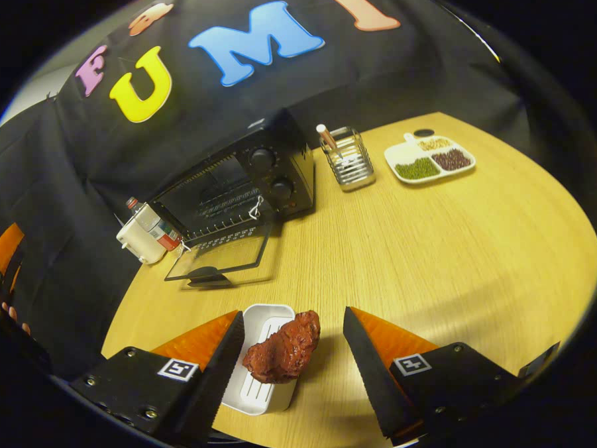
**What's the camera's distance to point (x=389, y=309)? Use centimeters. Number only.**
18.5

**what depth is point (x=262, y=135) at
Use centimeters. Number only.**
28.6

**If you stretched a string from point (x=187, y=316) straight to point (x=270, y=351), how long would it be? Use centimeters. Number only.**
26.9

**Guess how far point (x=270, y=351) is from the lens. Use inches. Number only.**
5.4

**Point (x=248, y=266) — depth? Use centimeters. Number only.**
29.3

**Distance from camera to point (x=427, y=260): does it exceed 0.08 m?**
Yes

